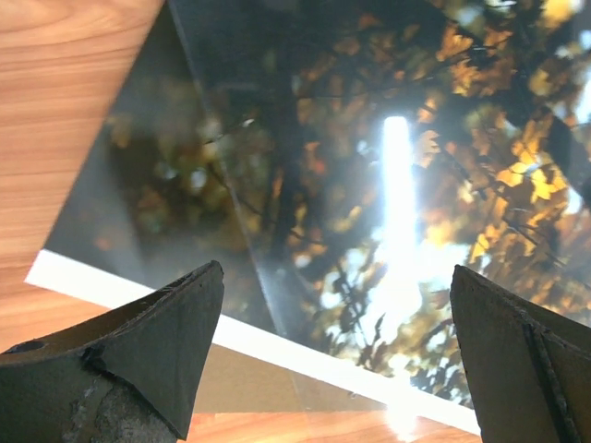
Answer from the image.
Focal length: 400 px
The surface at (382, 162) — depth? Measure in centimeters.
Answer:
21.0 cm.
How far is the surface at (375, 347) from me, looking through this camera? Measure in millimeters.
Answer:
Somewhere near 238 mm.
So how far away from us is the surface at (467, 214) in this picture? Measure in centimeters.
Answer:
22.5 cm or so.
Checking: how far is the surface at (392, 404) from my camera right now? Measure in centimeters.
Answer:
Approximately 25.1 cm.
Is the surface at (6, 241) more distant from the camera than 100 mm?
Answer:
yes
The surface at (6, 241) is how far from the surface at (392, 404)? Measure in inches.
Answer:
About 9.1 in apart.
